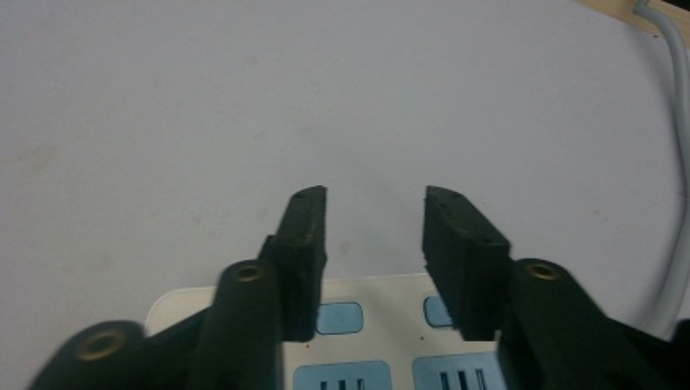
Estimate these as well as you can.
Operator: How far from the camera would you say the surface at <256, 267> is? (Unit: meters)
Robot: Around 0.072 m
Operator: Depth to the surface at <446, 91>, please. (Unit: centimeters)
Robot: Around 23.4 cm
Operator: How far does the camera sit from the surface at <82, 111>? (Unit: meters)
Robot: Around 0.227 m
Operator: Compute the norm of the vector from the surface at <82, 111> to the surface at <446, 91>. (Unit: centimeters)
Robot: Around 23.8 cm
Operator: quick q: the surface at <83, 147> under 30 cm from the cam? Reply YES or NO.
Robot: YES
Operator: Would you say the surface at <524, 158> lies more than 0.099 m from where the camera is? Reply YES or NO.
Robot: YES
